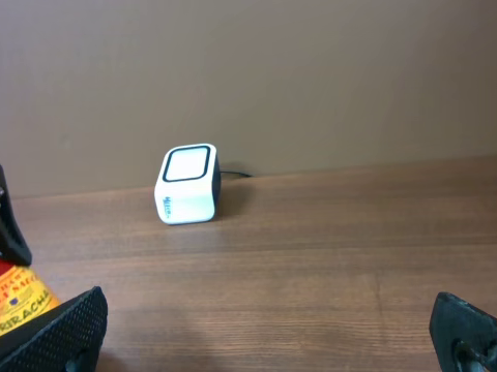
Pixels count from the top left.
The gripper's remaining advance to be level with the bottle is 10.6 cm.
Laterally, the bottle lies away from the gripper tips by 18.8 cm left.
